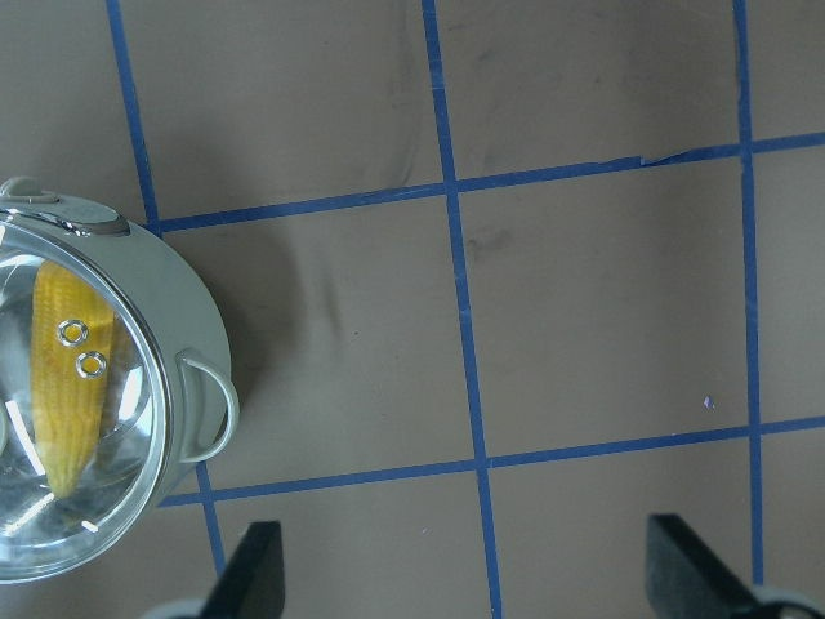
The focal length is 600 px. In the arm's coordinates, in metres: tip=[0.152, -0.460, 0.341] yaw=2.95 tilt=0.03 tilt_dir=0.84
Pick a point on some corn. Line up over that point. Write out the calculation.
Corn: at (72, 321)
Where the gripper would land: (437, 329)
Offset right in the picture ≈ -0.248 m
Offset up in the picture ≈ 0.024 m
Picture right, in the arm's axes = (cos(yaw), sin(yaw)) = (cos(2.95), sin(2.95)) = (-0.982, 0.190)
Picture up, in the arm's axes = (-sin(yaw), cos(yaw)) = (-0.190, -0.982)
Move = offset right * picture right + offset up * picture up = -0.248 * (-0.982, 0.190) + 0.024 * (-0.190, -0.982) = (0.239, -0.071) m
New position = tip + move = (0.152, -0.460) + (0.239, -0.071) = (0.391, -0.531) m
Length of the move = sqrt(0.239^2 + (-0.071)^2) = 0.249 m
Lined up before the move (within 0.02 m)? 0.249 >= 0.02, so no
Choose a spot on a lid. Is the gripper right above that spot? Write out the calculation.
Lid: at (81, 381)
Where the gripper would land: (437, 329)
Offset right in the picture ≈ -0.251 m
Offset up in the picture ≈ -0.019 m
Picture right, in the arm's axes = (cos(yaw), sin(yaw)) = (cos(2.95), sin(2.95)) = (-0.982, 0.190)
Picture up, in the arm's axes = (-sin(yaw), cos(yaw)) = (-0.190, -0.982)
Move = offset right * picture right + offset up * picture up = -0.251 * (-0.982, 0.190) + (-0.019) * (-0.190, -0.982) = (0.250, -0.029) m
New position = tip + move = (0.152, -0.460) + (0.250, -0.029) = (0.402, -0.489) m
Length of the move = sqrt(0.250^2 + (-0.029)^2) = 0.252 m
Lined up (within 0.02 m)? 0.252 >= 0.02, so no
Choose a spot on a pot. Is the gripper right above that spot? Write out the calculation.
Pot: at (119, 399)
Where the gripper would land: (437, 329)
Offset right in the picture ≈ -0.236 m
Offset up in the picture ≈ -0.038 m
Picture right, in the arm's axes = (cos(yaw), sin(yaw)) = (cos(2.95), sin(2.95)) = (-0.982, 0.190)
Picture up, in the arm's axes = (-sin(yaw), cos(yaw)) = (-0.190, -0.982)
Move = offset right * picture right + offset up * picture up = -0.236 * (-0.982, 0.190) + (-0.038) * (-0.190, -0.982) = (0.239, -0.008) m
New position = tip + move = (0.152, -0.460) + (0.239, -0.008) = (0.391, -0.468) m
Length of the move = sqrt(0.239^2 + (-0.008)^2) = 0.239 m
Lined up (within 0.02 m)? 0.239 >= 0.02, so no
